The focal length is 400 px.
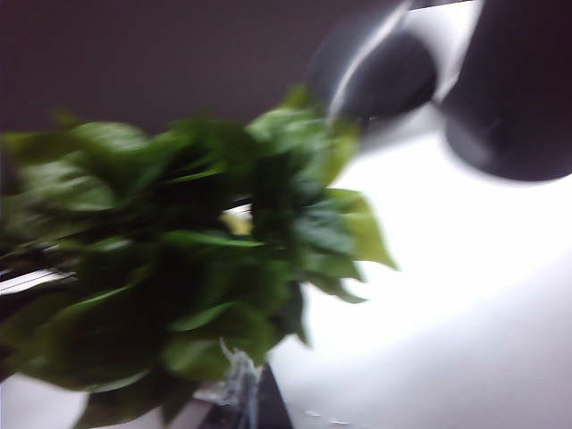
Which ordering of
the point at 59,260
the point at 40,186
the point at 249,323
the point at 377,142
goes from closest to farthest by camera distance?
the point at 249,323
the point at 40,186
the point at 59,260
the point at 377,142

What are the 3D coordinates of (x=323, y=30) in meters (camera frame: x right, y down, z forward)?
(0.051, -0.311, 0.684)

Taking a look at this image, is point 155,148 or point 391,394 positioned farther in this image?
point 391,394

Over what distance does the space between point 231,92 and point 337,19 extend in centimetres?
21.6

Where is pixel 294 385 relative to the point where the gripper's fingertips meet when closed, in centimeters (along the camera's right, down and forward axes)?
(1.0, 13.1, 30.8)

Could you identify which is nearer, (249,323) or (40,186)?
(249,323)

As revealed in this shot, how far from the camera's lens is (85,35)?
531 millimetres

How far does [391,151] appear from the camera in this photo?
753 mm

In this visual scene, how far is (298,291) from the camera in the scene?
0.25m

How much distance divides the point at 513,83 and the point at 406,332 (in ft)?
0.88

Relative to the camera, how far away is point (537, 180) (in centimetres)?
36.8

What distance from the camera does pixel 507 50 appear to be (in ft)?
1.01

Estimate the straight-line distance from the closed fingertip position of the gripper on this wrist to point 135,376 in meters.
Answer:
0.14

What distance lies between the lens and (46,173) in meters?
0.23

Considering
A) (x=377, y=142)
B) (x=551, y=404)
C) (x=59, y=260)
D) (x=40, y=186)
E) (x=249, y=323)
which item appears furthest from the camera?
(x=377, y=142)

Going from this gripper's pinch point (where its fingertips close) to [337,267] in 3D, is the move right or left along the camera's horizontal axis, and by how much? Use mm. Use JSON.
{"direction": "right", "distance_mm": 34}

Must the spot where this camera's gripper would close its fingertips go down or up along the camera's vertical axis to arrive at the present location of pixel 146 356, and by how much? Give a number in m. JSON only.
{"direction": "down", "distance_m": 0.035}

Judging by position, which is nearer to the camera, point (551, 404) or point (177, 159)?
point (177, 159)

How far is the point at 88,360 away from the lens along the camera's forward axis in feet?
0.66

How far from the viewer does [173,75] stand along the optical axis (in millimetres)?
613

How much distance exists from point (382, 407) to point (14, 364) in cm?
31.0

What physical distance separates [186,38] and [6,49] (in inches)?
8.86

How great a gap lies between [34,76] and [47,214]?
1.281 ft

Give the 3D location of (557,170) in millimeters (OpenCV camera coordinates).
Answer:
(231, -40, 357)

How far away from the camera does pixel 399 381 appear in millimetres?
404

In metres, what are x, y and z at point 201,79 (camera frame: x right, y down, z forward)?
(-0.144, -0.213, 0.635)

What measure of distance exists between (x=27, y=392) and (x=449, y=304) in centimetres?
46.0
